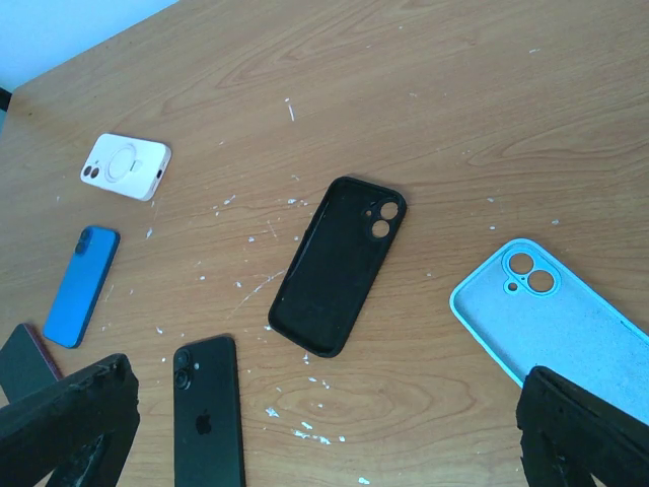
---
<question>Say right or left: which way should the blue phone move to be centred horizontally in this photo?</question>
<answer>right</answer>
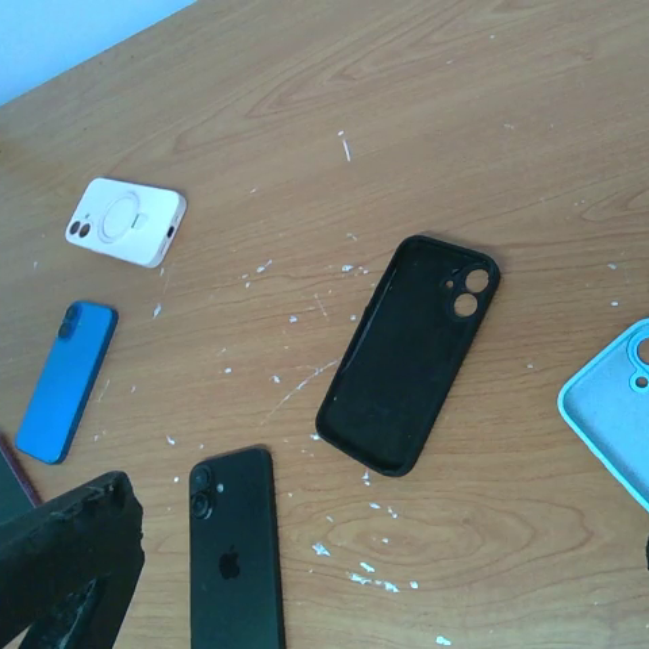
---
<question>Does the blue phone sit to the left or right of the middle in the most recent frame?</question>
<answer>left</answer>
